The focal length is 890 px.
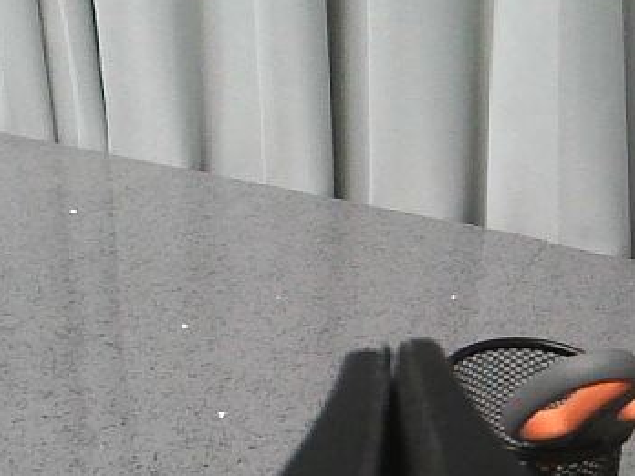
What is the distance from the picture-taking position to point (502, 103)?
0.75 m

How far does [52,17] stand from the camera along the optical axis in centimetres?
94.9

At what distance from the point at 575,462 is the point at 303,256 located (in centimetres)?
41.2

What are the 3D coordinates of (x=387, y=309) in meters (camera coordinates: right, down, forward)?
(0.052, 0.052, 0.658)

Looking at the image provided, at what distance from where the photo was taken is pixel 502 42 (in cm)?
73.1

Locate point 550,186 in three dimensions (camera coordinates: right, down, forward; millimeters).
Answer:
(199, -43, 749)

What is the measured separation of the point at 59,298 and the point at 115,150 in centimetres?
31.8

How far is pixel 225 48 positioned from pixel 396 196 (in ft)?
0.74

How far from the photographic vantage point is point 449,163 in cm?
80.2

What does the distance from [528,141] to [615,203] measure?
9.1cm

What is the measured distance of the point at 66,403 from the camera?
1.834 ft

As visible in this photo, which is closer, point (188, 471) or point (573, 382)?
point (573, 382)

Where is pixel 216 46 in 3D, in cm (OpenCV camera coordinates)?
(-10.0, -19.0, 88.7)

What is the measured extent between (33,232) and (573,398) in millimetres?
585

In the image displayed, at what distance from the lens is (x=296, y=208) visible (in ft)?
2.73

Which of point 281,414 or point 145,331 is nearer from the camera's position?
point 281,414

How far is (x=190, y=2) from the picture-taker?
2.887ft

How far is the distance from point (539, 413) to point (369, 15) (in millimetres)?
522

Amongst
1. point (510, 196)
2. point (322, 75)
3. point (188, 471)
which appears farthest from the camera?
point (322, 75)

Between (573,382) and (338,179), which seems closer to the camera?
(573,382)

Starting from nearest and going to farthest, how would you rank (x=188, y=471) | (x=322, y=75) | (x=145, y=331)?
(x=188, y=471)
(x=145, y=331)
(x=322, y=75)

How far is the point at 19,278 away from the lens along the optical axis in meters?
0.71

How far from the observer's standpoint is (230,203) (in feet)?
2.77
